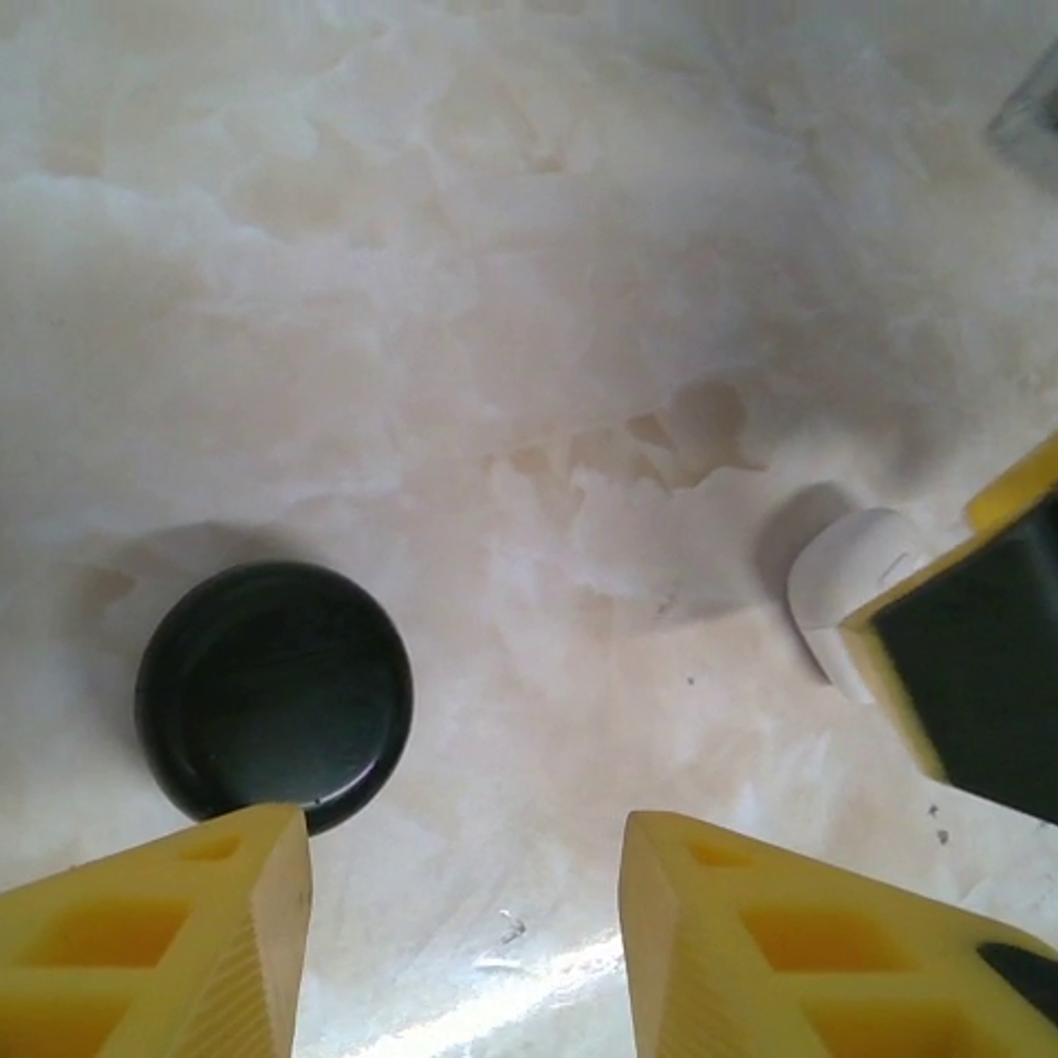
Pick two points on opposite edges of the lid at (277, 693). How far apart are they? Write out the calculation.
Physical size ≈ 4.8 cm
Endpoints: (140, 678), (411, 709)
Size in the image = √((411 - 140)² + (709 - 678)²) = 273 px
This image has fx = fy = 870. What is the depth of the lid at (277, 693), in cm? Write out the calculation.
Distance = focal length × physical size / size in the image = 870 × 4.8 / 273 = 15.3 cm
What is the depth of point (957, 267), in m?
0.288
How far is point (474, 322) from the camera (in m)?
0.199
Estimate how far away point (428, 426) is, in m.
0.190
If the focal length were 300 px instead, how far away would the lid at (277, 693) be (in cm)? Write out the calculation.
Distance = focal length × physical size / size in the image = 300 × 4.8 / 273 = 5.3 cm
